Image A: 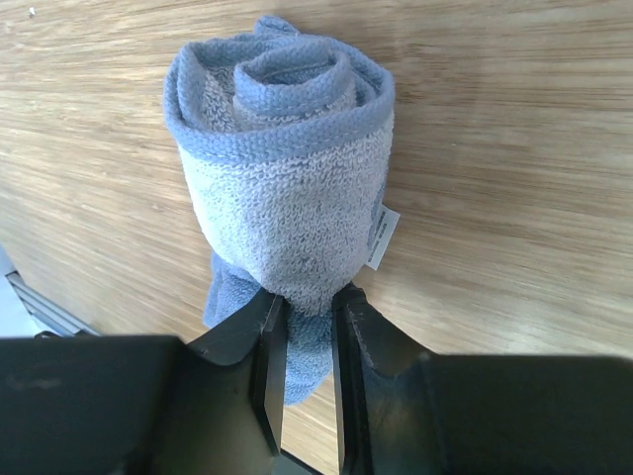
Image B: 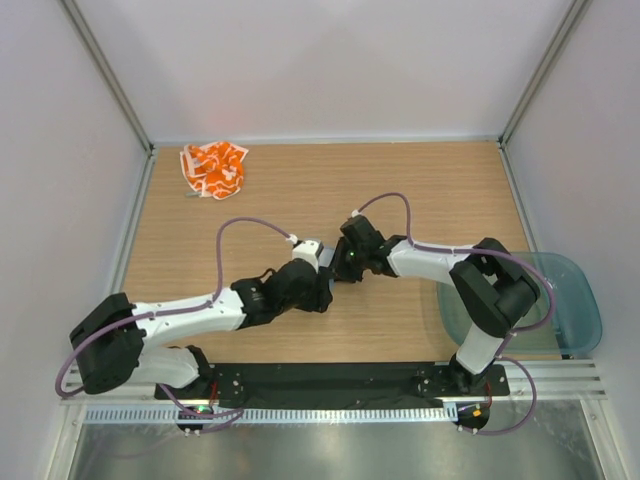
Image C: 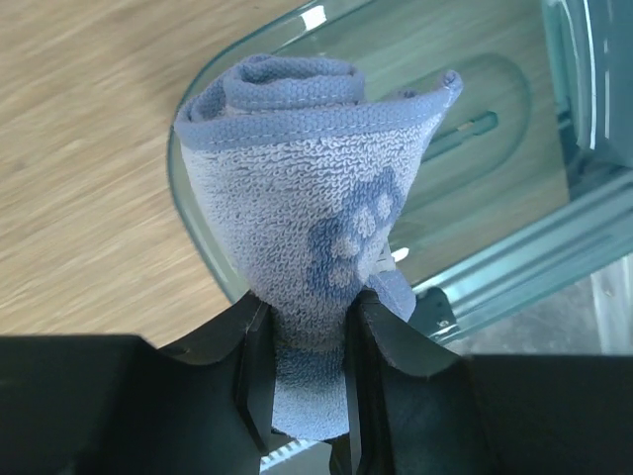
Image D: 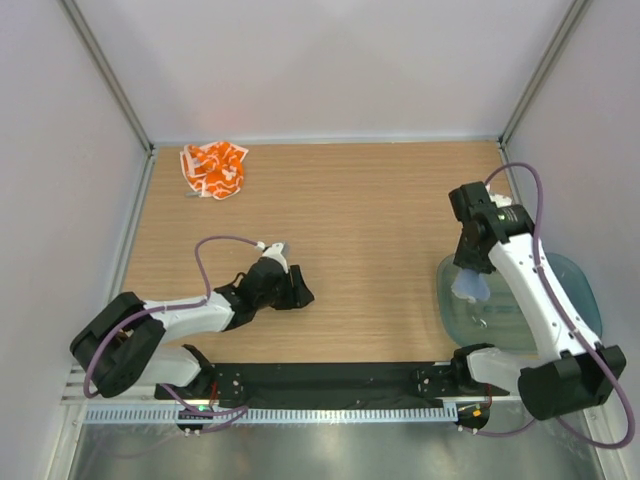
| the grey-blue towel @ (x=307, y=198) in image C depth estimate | 9.5 cm |
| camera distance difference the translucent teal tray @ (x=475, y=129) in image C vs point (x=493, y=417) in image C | 28.4 cm |
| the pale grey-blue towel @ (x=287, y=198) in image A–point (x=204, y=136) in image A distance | 2.3 cm |
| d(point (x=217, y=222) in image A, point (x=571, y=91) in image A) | 9.2 cm |
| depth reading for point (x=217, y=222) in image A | 9.9 cm |
